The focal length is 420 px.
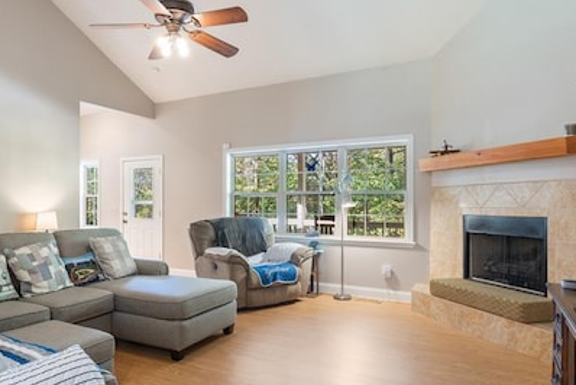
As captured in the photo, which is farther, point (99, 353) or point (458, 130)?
point (458, 130)

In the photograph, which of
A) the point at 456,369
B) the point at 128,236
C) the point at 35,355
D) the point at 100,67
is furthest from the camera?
the point at 128,236

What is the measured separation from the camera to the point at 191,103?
258 inches

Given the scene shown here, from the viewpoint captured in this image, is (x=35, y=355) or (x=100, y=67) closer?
(x=35, y=355)

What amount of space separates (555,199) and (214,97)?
14.7 ft

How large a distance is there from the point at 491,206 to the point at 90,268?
12.8 ft

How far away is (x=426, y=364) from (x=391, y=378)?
0.44m

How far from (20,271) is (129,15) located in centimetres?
348

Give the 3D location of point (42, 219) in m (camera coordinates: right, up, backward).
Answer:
(-2.93, -0.32, -4.69)

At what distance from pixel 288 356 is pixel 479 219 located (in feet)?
8.26

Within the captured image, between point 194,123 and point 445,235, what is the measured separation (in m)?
3.91

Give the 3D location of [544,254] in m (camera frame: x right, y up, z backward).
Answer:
(2.22, -0.55, -3.99)

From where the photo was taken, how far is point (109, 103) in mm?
5991

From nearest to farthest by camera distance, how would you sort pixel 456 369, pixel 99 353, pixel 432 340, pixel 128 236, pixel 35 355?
pixel 35 355
pixel 99 353
pixel 456 369
pixel 432 340
pixel 128 236

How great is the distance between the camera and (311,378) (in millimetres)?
2910

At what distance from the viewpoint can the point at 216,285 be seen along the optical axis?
357cm

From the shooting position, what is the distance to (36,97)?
4960 mm

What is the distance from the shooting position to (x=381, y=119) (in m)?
5.43

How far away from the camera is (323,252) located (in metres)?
5.71

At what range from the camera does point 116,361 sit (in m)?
3.04

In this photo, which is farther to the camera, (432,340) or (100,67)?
(100,67)

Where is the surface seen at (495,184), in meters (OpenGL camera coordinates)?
(2.00, 0.07, -4.42)

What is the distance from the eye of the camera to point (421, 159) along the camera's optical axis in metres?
5.10
